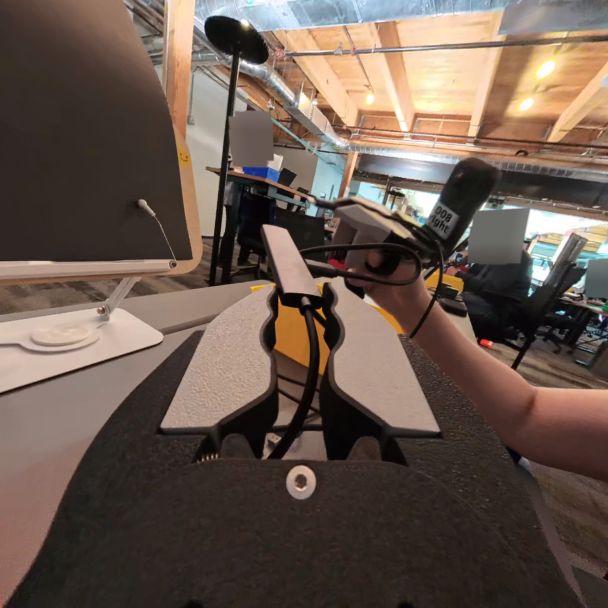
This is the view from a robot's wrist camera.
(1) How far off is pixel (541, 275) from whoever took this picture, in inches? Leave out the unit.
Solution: 193.9
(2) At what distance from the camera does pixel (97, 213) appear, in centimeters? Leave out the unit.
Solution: 30.6
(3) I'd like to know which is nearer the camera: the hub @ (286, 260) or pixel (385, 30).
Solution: hub @ (286, 260)
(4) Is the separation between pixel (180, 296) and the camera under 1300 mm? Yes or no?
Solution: Yes
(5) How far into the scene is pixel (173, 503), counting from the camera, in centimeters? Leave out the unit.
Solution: 4.6
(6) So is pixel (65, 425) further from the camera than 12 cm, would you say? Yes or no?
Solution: Yes
